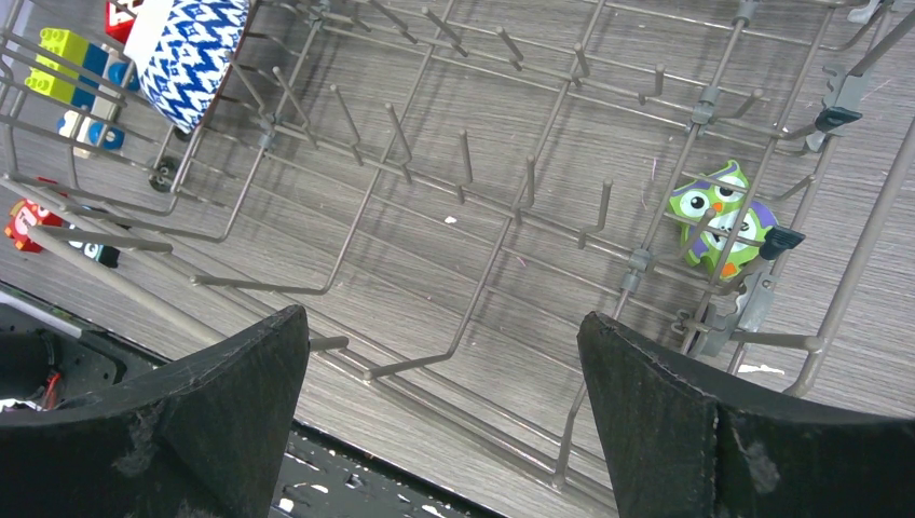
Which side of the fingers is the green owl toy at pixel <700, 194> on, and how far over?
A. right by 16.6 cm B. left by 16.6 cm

A. right by 16.6 cm

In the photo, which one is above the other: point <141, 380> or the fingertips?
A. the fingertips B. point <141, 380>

A. the fingertips

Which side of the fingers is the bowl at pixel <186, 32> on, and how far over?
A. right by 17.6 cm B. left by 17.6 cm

B. left by 17.6 cm

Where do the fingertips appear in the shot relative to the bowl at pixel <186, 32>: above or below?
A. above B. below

B. below

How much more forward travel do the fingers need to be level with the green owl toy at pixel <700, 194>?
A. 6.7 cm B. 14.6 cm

B. 14.6 cm

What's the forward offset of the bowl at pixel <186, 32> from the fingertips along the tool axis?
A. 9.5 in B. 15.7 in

A. 9.5 in

